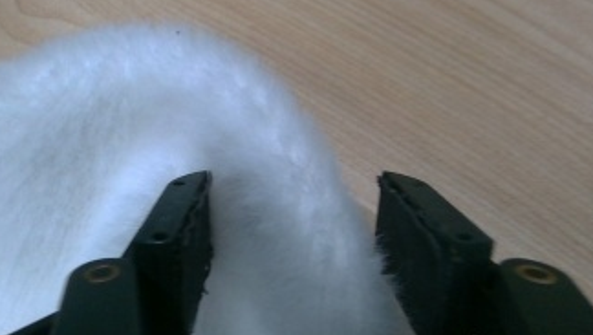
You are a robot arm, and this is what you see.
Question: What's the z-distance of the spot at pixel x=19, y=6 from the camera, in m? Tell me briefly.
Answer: The camera is separated from the spot at pixel x=19, y=6 by 0.155 m.

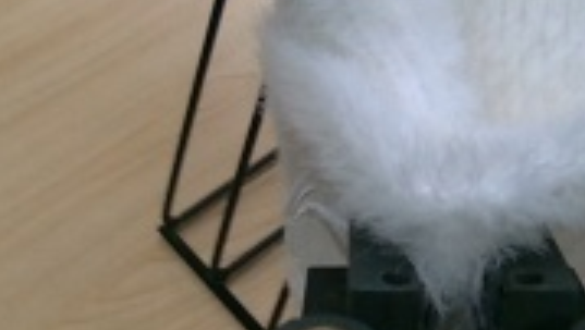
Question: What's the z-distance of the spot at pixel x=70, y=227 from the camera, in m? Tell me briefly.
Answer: The camera is separated from the spot at pixel x=70, y=227 by 0.275 m.

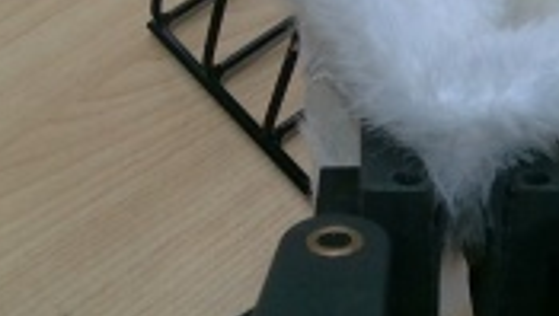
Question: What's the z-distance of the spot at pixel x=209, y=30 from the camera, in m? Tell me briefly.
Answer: The camera is separated from the spot at pixel x=209, y=30 by 0.217 m.

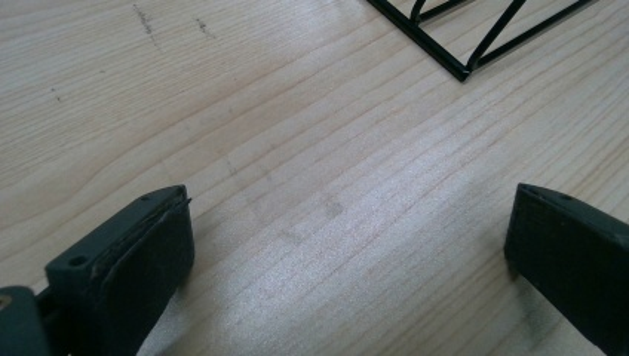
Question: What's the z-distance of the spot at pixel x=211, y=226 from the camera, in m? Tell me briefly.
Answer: The camera is separated from the spot at pixel x=211, y=226 by 0.104 m.

